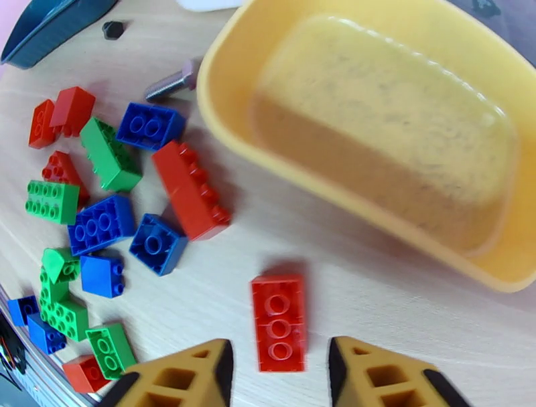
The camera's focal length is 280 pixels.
lateral delta fingertips to the yellow tray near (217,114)
Tell me briefly. About 3.2 cm to the left, I think.
From the wrist camera, does the screw show up left or right of the gripper? Answer in a sentence. The answer is left.
What lateral offset do the fingertips have to make up to be aligned with the single red brick? Reply in plain English. Roughly 0.1 cm to the left for the single red brick.
